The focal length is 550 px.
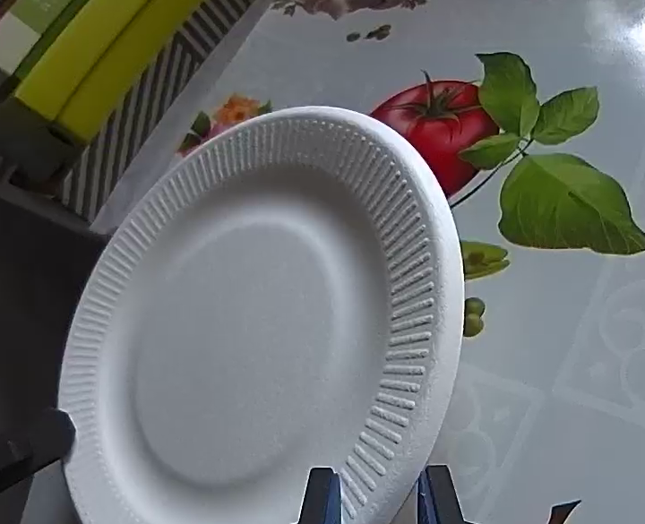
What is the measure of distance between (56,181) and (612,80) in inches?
15.62

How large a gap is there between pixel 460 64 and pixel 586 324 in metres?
0.130

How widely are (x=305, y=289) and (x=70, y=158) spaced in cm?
31.9

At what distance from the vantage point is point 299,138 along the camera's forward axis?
0.184 metres

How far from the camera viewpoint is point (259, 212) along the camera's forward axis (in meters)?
0.194

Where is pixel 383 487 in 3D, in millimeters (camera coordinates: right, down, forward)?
(13, 50, 114)

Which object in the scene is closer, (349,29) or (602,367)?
(602,367)

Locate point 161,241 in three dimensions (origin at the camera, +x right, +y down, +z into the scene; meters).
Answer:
(-0.065, -0.009, 0.217)

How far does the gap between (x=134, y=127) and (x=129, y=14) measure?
0.284 feet

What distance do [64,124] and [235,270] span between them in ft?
0.804

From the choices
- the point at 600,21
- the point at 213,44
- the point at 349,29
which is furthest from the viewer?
the point at 213,44

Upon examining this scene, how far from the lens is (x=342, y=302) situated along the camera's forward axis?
0.513 ft

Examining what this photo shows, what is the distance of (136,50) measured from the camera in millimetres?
373

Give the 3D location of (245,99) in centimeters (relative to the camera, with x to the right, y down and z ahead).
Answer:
(-4.0, -8.4, 27.5)

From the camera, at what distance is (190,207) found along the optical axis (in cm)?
21.2

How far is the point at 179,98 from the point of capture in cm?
40.0

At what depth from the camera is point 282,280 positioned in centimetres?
17.5

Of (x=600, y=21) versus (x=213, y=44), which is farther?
(x=213, y=44)

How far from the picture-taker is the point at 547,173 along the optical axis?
0.531ft

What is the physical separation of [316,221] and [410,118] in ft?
0.227

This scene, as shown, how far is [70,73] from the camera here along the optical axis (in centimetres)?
34.5

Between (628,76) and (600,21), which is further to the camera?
(600,21)

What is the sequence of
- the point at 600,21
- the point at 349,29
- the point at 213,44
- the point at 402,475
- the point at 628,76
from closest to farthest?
the point at 402,475 → the point at 628,76 → the point at 600,21 → the point at 349,29 → the point at 213,44
